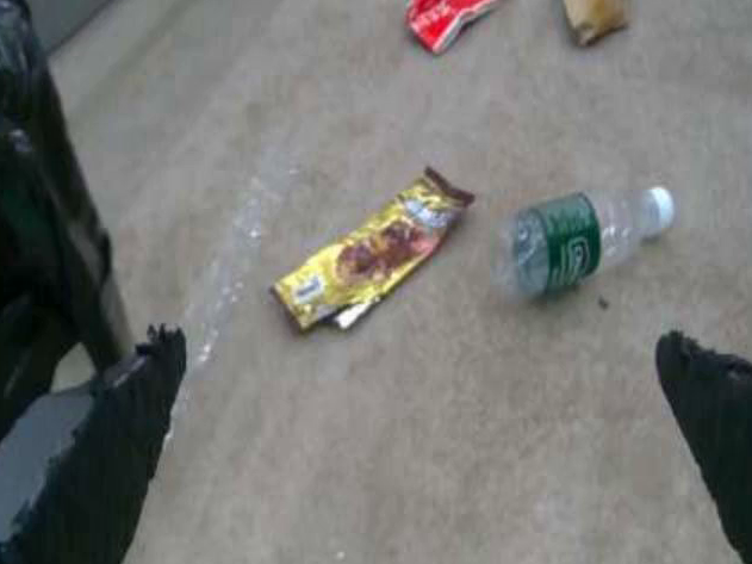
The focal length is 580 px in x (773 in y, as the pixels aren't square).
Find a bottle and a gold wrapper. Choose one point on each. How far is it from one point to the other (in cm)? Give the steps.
Bottle: pixel (564, 240), depth: about 48.7 cm
Gold wrapper: pixel (361, 266), depth: about 57.0 cm
Difference in the image plane: about 17.2 cm
Depth difference = 57.0 - 48.7 = 8.3 cm
Distance = sqrt(difference in the image plane^2 + depth difference^2) = sqrt(17.2^2 + 8.3^2) = 19.1 cm
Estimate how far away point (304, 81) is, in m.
0.800
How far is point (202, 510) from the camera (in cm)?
45.8
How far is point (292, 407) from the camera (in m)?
0.502
